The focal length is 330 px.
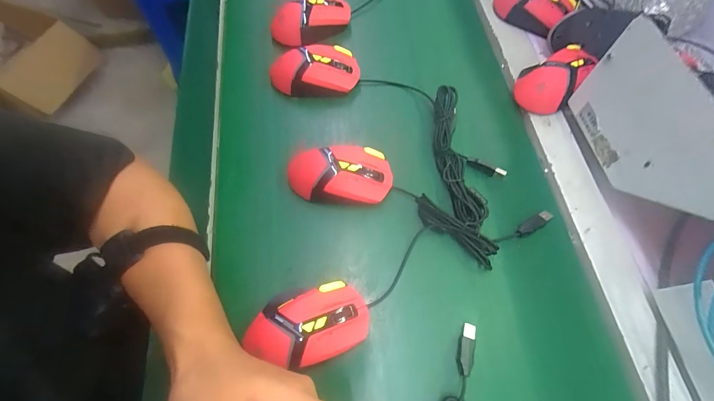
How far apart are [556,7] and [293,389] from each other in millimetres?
603

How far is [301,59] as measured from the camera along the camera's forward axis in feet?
1.445

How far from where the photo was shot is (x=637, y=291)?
0.344 meters

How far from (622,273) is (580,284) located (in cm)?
4.6

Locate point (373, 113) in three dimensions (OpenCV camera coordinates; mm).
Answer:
(22, -122, 456)

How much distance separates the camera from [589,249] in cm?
36.4

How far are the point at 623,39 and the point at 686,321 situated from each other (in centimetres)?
28.5

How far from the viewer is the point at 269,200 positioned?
39.1cm

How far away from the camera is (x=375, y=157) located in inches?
15.14

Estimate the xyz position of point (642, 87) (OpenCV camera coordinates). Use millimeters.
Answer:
(288, -114, 329)

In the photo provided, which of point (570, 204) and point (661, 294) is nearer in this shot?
point (661, 294)

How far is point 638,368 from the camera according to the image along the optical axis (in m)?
0.314

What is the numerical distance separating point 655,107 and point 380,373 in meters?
0.376

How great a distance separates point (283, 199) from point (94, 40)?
2.582m

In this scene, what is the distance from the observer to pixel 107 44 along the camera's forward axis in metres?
2.047

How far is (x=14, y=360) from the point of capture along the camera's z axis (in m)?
0.229

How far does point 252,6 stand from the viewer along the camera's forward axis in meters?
0.651

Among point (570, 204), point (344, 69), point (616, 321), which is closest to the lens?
point (616, 321)

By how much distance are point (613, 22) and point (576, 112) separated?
0.158 m

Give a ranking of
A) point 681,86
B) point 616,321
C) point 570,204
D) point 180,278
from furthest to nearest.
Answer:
1. point 570,204
2. point 616,321
3. point 681,86
4. point 180,278

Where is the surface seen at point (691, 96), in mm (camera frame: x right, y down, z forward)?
(297, -93, 290)

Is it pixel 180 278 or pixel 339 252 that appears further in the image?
pixel 339 252

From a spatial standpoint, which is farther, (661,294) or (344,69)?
(344,69)
